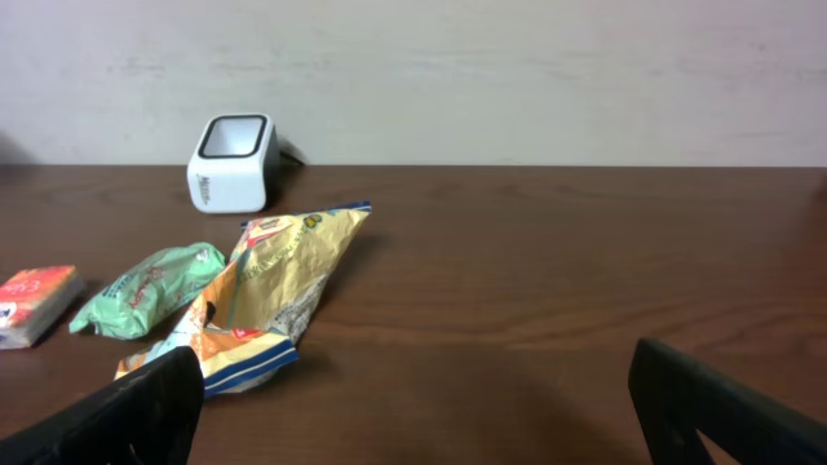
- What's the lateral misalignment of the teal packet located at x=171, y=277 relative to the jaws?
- Left 200 mm.
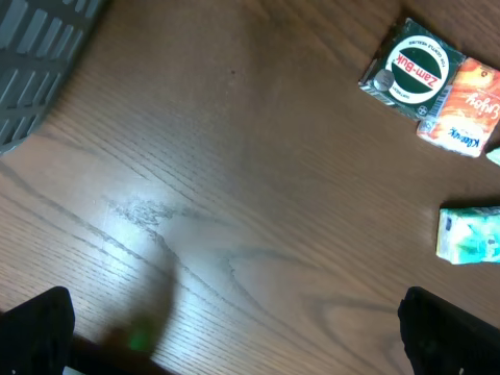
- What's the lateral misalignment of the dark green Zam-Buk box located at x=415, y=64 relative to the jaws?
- Right 155 mm.
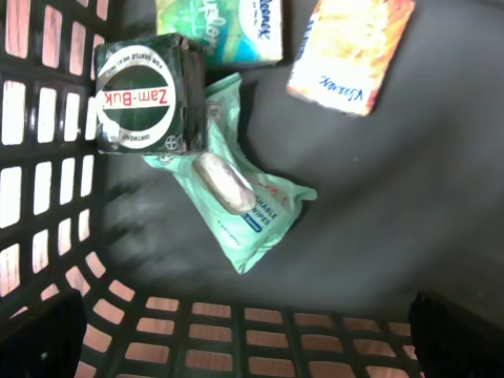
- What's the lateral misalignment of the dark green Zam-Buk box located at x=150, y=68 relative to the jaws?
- Left 50 mm.
